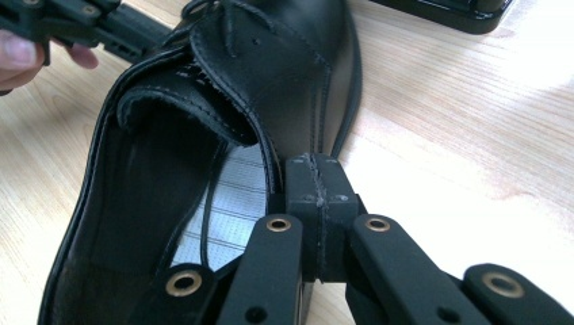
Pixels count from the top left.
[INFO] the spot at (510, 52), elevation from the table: 0.0 cm
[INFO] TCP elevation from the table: 6.5 cm
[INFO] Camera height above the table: 17.1 cm
